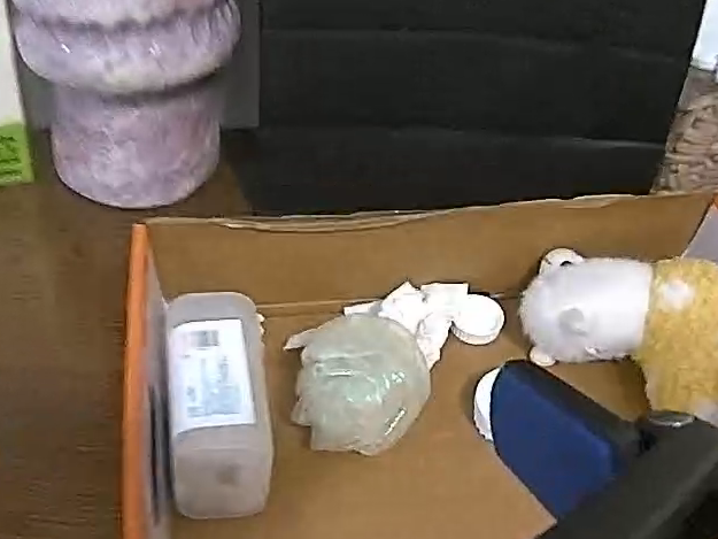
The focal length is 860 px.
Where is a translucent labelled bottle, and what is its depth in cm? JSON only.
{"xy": [217, 403], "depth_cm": 33.7}
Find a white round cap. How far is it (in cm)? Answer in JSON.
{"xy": [476, 320], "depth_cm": 43.7}
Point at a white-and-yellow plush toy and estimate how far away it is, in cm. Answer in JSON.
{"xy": [646, 312], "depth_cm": 39.6}
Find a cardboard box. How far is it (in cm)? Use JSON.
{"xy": [137, 403], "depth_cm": 32.7}
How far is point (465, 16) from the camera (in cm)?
44.9
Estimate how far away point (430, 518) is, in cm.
35.5
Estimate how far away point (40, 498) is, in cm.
36.9
